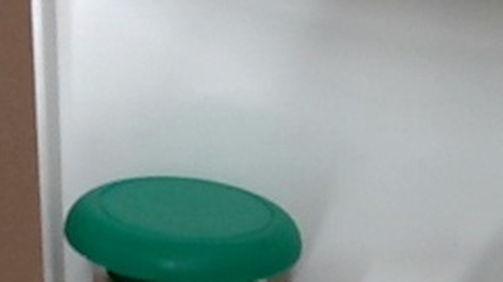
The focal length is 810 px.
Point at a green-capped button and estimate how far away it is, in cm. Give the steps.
Location: (171, 231)
Endpoints: (68, 219), (299, 245)
Apparent size = √((299 - 68)² + (245 - 219)²) = 232 px
True size ≈ 3.8 cm
Distance from the camera = focal length × true size / apparent size = 810 × 3.8 / 232 = 13.3 cm
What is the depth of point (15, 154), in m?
0.23
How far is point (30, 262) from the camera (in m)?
0.24
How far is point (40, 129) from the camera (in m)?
0.15
